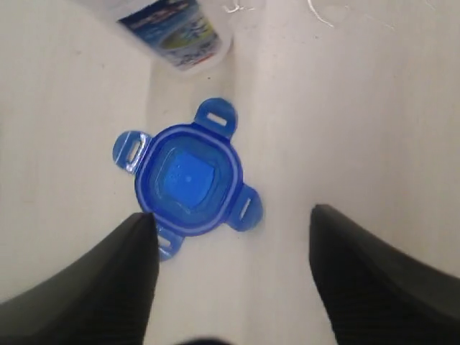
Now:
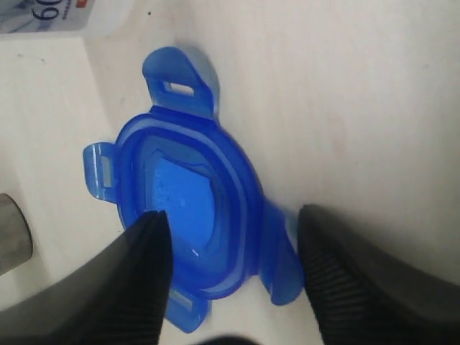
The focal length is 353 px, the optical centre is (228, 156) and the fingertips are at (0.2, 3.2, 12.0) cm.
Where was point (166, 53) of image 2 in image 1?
[220, 101]
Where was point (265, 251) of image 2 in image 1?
[235, 210]
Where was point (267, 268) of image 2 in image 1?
[236, 217]
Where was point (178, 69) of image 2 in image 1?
[223, 110]
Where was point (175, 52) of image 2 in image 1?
[225, 102]
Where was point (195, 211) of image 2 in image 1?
[195, 185]
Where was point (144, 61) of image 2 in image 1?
[205, 100]
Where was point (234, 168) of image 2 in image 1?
[237, 165]
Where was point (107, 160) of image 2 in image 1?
[138, 143]
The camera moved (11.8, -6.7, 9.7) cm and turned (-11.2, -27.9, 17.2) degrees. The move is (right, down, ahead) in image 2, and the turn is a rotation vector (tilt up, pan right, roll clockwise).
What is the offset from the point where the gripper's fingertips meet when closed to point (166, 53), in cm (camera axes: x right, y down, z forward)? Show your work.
Match in image 1: (220, 101)
Lens distortion: small
Without the rotation = (220, 101) rotated by (11.2, 27.9, -17.2) degrees = (375, -6)
Disparity in x = 375 - 166 = 209 px
Pixels from centre = 375 - 228 = 147 px
Depth = (focal length · move right - pixels from centre · move ahead) / disparity = (353 · 11.8 - 147 · 9.7) / 209 = (4165.4 - 1425.9) / 209 = 2739.5 / 209 = 13.1 cm
Right of the camera = (x - centre x) · depth / focal length = (166 - 228) · 13.1 / 353 = -2.3 cm
Down from the camera = (y - centre y) · depth / focal length = (53 - 156) · 13.1 / 353 = -3.8 cm
Offset = (right, down, depth) - fingertips = (-2.3, -3.8, 13.1) - (0.2, 3.2, 12.0) = (-2.5, -7.0, 1.1) cm
Between the fingers? no
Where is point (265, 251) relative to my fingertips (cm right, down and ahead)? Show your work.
Match in image 1: (235, 210)
Lens distortion: small
Without the rotation = (235, 210) rotated by (11.2, 27.9, -17.2) degrees = (428, 109)
Disparity in x = 428 - 265 = 163 px
Pixels from centre = 428 - 228 = 200 px
Depth = (focal length · move right - pixels from centre · move ahead) / disparity = (353 · 11.8 - 200 · 9.7) / 163 = (4165.4 - 1940) / 163 = 2225.4 / 163 = 13.7 cm
Right of the camera = (x - centre x) · depth / focal length = (265 - 228) · 13.7 / 353 = 1.4 cm
Down from the camera = (y - centre y) · depth / focal length = (251 - 156) · 13.7 / 353 = 3.7 cm
Offset = (right, down, depth) - fingertips = (1.4, 3.7, 13.7) - (0.2, 3.2, 12.0) = (1.2, 0.5, 1.7) cm
Between the fingers? maybe
